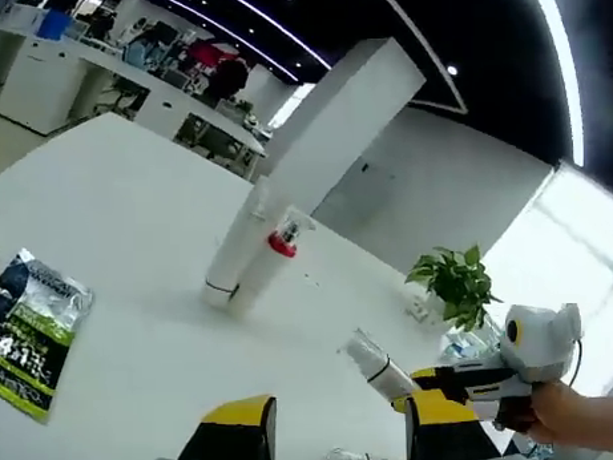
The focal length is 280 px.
The photo places the table at x=298, y=391 at a depth of 0.3 m.
The photo places the spot at x=331, y=220 at a depth of 3.7 m.
The spot at x=334, y=137 has a depth from the camera of 2.7 m.
The camera is separated from the spot at x=520, y=181 by 2.2 m.
